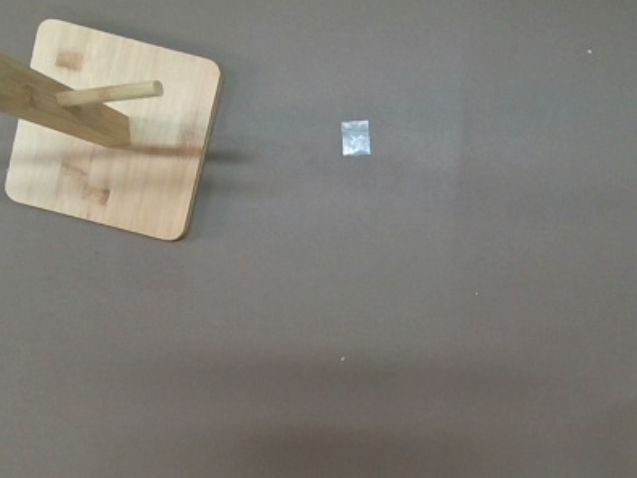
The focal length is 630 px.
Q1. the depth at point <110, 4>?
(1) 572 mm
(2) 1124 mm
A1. (1)

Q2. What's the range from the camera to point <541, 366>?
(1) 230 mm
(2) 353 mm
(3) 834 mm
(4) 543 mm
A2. (4)

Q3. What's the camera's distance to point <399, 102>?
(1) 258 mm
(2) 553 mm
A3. (2)

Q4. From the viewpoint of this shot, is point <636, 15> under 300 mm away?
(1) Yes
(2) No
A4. (2)

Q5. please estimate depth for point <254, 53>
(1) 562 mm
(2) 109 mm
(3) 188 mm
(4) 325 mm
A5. (1)

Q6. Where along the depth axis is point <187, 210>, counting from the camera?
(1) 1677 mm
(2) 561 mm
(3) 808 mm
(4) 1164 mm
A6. (2)

